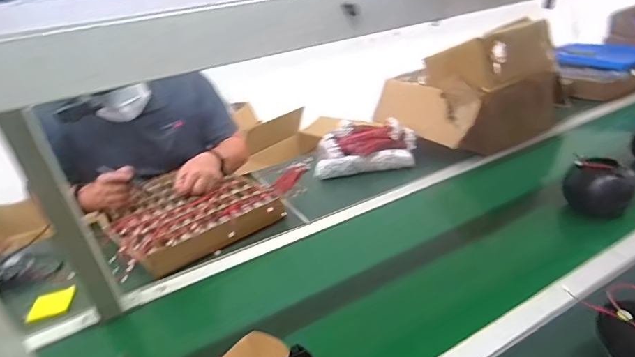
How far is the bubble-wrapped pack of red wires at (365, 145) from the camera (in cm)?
120.1
